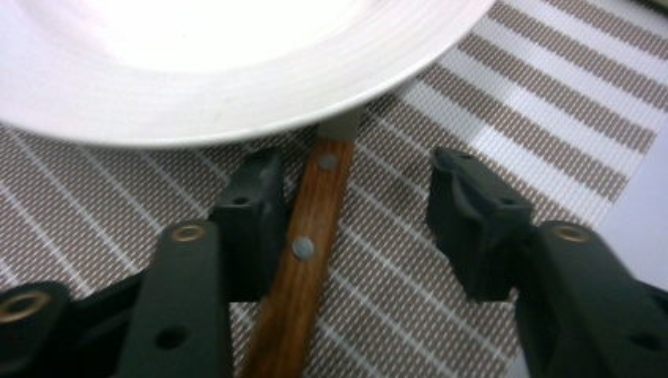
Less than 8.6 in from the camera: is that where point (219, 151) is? Yes
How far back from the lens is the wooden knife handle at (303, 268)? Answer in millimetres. 87 mm
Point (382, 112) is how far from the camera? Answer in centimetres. 12.0 cm
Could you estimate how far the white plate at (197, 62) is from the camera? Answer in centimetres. 12.1 cm
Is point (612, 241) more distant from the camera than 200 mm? No
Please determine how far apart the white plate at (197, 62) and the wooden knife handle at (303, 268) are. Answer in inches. 3.3 in
